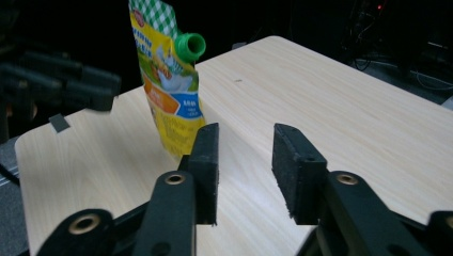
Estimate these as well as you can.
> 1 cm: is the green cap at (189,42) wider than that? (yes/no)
yes
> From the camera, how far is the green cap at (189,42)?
~17.5 cm
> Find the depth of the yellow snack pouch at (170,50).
~19.9 cm
